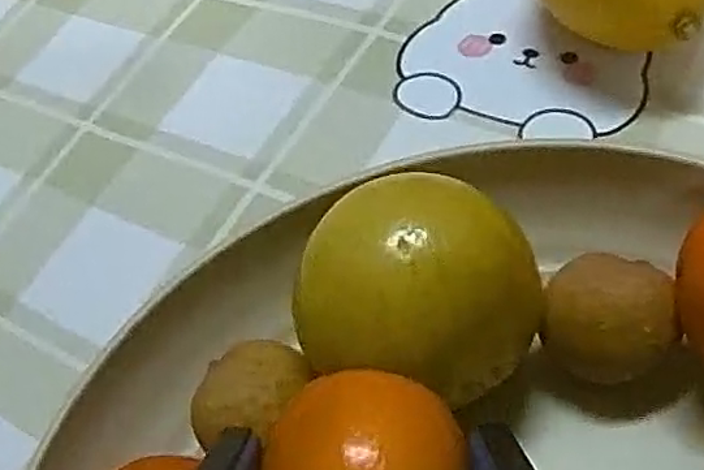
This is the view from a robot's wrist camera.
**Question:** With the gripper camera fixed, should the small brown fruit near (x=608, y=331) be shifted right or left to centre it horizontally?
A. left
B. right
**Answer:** A.

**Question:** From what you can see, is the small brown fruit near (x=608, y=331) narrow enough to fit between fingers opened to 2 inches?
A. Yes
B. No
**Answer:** A.

